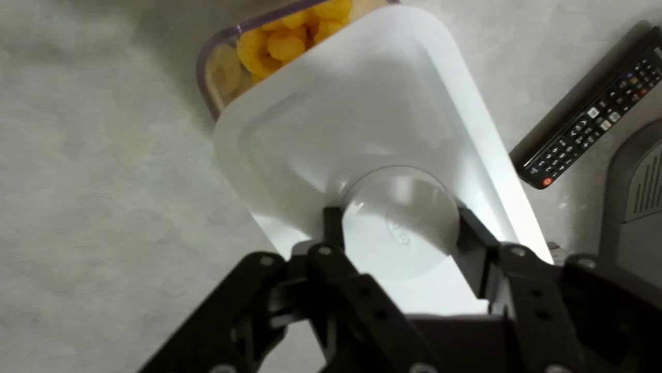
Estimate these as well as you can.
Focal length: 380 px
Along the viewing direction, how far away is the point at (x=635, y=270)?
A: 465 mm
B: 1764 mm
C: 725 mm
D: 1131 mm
A
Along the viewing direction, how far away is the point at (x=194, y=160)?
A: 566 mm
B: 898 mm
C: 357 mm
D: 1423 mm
C
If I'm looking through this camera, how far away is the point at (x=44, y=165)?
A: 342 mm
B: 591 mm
A
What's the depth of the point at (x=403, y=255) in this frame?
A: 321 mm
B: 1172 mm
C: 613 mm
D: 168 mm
D
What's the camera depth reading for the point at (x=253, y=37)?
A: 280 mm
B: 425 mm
A
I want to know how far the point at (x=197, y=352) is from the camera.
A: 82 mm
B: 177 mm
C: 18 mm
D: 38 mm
A
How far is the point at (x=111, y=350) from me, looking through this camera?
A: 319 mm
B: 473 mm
B
